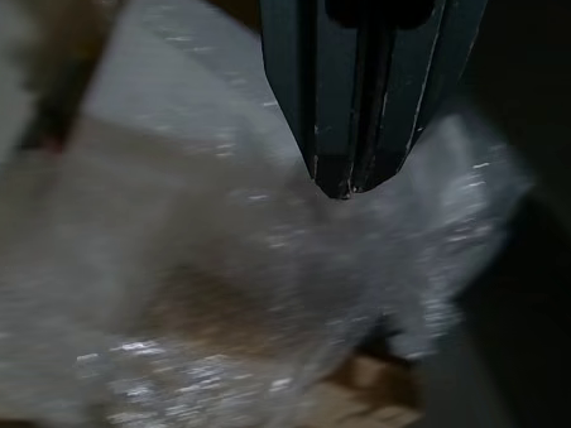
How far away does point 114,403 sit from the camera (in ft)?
1.554

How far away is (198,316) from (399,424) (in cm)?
28.7

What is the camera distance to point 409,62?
72 millimetres

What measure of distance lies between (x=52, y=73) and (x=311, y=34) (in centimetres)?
94.1

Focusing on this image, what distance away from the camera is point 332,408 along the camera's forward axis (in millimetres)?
552

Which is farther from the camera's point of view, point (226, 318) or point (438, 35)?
point (226, 318)

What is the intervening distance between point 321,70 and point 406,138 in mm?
19

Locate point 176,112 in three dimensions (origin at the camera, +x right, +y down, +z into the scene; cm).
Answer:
(-11.4, -10.5, 54.0)

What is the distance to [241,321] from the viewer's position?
47.5cm

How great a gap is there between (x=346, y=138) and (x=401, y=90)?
0.044ft

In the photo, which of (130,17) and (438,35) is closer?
(438,35)

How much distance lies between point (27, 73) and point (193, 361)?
67.1 centimetres

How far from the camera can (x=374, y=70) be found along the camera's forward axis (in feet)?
0.248

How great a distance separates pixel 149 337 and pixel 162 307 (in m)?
0.030

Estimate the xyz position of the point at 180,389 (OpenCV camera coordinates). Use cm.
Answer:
(-10.2, 17.0, 47.6)

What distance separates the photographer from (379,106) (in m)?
0.080

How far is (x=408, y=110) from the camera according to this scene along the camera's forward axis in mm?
80

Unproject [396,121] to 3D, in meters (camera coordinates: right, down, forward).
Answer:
(0.018, -0.015, 0.082)

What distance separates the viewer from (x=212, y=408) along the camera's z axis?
1.590 feet

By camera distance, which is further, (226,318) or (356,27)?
(226,318)

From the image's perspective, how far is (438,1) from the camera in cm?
6.7
